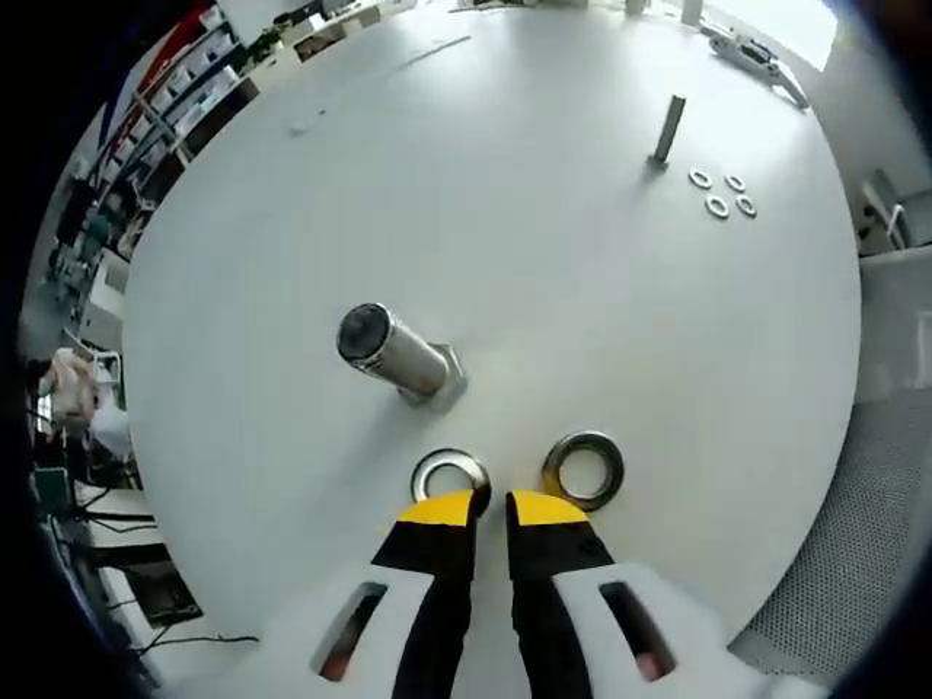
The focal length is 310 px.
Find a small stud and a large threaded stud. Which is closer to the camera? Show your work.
Small stud: at (667, 133), depth ≈ 12.9 cm
Large threaded stud: at (392, 354), depth ≈ 7.9 cm
Comparison: 7.9 < 12.9
Answer: large threaded stud
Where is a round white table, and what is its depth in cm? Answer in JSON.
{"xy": [583, 290], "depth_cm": 14.1}
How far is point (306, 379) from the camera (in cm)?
14.8
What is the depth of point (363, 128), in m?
0.209
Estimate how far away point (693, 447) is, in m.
0.115
